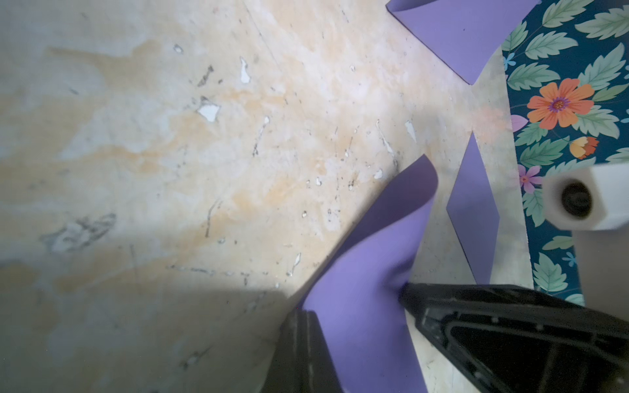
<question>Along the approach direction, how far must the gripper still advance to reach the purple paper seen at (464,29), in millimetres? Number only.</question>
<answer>219</answer>
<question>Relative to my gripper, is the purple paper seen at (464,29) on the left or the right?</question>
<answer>right</answer>
